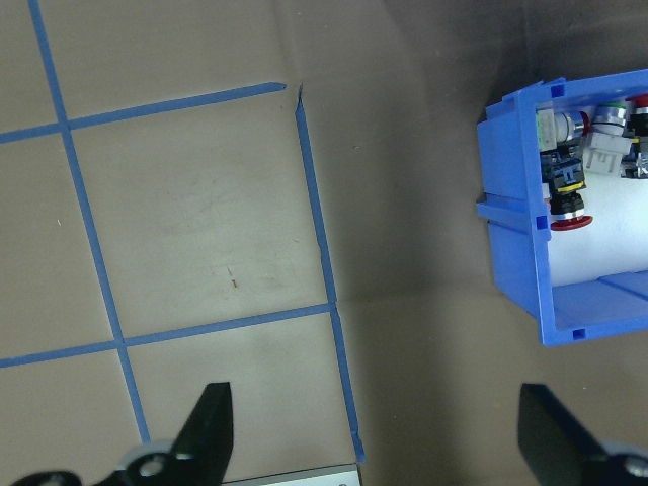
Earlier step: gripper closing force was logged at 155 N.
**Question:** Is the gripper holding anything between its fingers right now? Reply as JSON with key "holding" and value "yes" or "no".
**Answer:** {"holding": "no"}

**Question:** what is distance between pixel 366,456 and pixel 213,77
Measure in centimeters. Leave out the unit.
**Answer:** 45.1

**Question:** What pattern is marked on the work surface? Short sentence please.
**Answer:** Strips of blue tape form a grid of roughly rectangular cells.

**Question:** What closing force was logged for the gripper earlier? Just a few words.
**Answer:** 155 N

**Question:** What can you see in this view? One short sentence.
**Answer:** A blue plastic bin with electrical switch-like parts, a tan surface with blue tape lines, two dark gripper fingers, and a pale flat object at the bottom edge.

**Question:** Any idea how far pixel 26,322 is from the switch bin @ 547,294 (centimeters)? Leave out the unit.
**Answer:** 52.8

